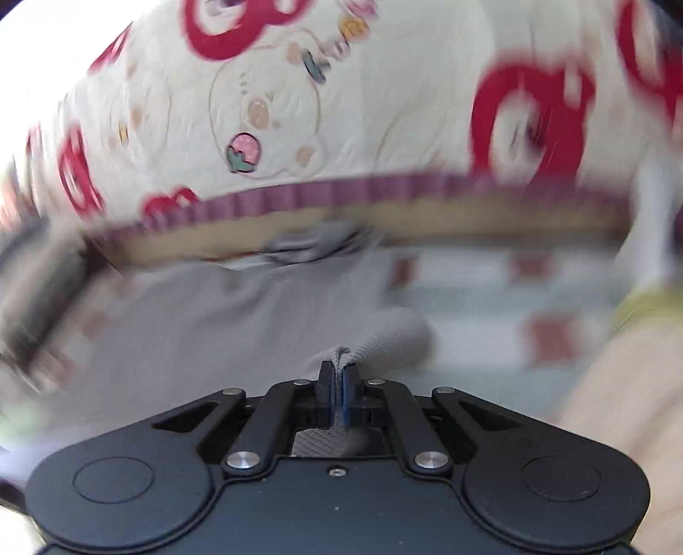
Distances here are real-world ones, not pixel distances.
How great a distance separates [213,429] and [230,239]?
57.3 cm

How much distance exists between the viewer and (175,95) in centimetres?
41.9

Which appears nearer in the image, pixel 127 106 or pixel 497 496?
pixel 497 496

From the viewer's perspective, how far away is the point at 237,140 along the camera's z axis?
457 mm

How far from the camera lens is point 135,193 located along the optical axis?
568 mm

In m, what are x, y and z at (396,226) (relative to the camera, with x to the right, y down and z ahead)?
(0.097, -0.109, 0.497)

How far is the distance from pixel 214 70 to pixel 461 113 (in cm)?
37.1

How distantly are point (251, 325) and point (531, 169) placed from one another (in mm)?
437

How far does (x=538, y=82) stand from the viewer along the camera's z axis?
0.275 meters

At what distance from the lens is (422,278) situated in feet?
1.307

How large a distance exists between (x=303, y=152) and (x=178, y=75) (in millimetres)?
269

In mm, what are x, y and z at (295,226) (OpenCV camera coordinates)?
(-70, -118, 542)

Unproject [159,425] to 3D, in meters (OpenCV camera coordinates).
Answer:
(-0.044, 0.033, 0.066)

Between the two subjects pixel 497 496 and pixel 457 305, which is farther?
pixel 457 305

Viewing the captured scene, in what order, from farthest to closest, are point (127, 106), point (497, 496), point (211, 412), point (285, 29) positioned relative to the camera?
1. point (127, 106)
2. point (285, 29)
3. point (211, 412)
4. point (497, 496)

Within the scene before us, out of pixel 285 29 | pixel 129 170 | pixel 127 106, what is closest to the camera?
pixel 285 29

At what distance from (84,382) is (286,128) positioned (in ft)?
1.773

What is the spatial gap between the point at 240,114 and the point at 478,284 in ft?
1.392

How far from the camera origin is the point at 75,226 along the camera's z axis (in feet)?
1.706

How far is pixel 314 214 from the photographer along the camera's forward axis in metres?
0.517

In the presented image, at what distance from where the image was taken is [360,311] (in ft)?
1.226

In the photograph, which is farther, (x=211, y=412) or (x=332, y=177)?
(x=332, y=177)

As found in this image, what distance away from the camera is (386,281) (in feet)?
1.358
